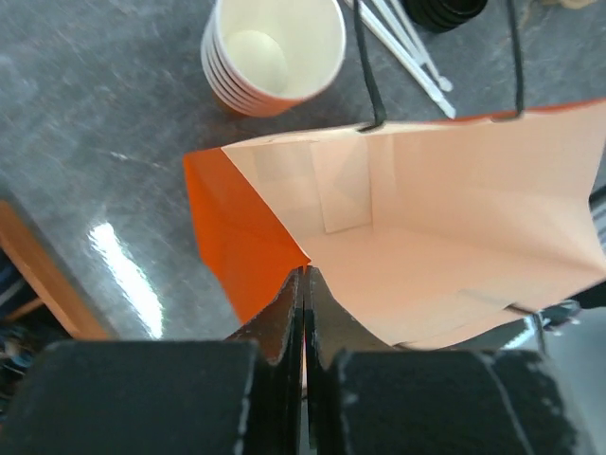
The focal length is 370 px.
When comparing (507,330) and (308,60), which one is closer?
(308,60)

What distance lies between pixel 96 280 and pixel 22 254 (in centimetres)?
7.2

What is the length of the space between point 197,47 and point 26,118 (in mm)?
167

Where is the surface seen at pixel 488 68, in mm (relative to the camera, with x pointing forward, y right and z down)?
(495, 242, -216)

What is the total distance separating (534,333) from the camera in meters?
0.58

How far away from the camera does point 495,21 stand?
492mm

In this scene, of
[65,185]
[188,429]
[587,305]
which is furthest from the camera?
[587,305]

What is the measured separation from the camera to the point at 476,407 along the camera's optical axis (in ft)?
0.10

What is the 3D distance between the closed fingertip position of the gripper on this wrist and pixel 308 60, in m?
0.18

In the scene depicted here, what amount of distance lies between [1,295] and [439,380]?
35.6cm

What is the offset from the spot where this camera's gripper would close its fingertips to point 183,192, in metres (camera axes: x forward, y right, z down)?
(0.228, -0.126, -0.055)

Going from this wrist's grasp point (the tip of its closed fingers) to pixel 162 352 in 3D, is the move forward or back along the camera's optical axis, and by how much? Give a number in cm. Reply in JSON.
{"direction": "back", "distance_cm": 11.6}

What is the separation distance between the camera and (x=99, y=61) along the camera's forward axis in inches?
13.30

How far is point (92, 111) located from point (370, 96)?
0.963ft

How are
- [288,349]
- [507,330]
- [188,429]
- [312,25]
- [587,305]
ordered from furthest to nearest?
[507,330], [587,305], [312,25], [288,349], [188,429]

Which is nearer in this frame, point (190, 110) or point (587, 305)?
point (190, 110)

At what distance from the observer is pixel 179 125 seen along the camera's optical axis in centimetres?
36.8

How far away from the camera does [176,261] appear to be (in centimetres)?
38.3

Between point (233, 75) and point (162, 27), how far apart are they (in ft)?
0.57

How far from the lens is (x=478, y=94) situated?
0.49m

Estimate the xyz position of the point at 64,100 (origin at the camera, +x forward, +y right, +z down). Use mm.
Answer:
(332, -220, -116)

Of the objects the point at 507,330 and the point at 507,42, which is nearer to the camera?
the point at 507,42

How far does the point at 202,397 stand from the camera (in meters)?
0.03

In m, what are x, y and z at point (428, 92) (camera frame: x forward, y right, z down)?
(0.457, 0.149, -0.169)

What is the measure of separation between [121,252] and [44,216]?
7.2 cm

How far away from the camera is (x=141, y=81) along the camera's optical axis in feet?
1.15

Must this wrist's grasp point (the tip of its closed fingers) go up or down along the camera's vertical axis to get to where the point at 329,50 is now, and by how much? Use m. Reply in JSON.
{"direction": "up", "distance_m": 0.141}
